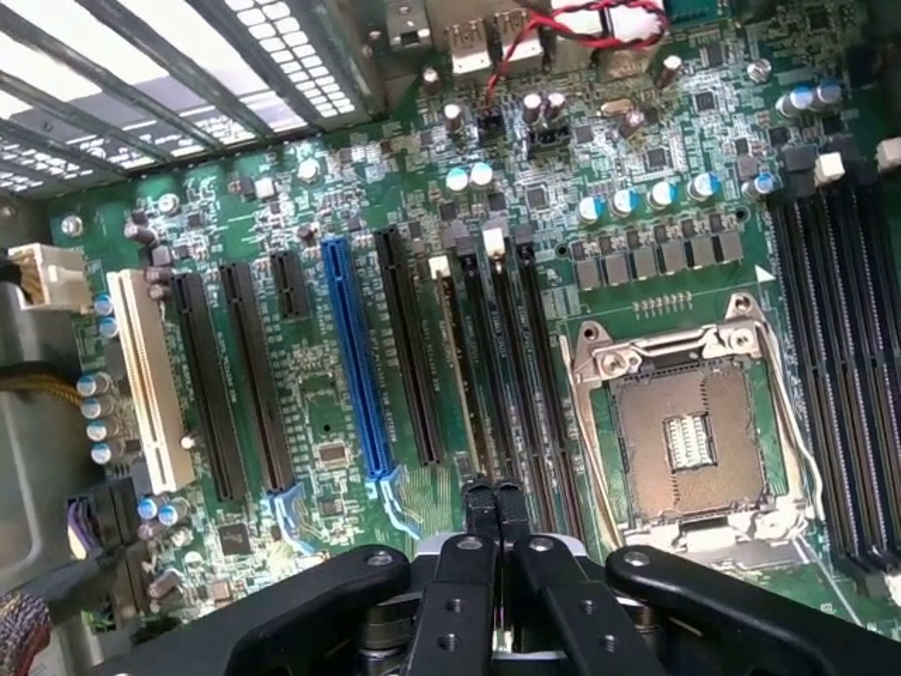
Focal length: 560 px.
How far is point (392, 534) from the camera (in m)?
0.22
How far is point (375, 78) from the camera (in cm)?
19.5
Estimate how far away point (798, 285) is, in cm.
19.7
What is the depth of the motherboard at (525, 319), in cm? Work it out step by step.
True size ≈ 30.9 cm
Opposite edges: (75, 319), (880, 319)
Size in the image = 880 − 75 = 805 px
Distance = focal length × true size / size in the image = 560 × 30.9 / 805 = 21.5 cm
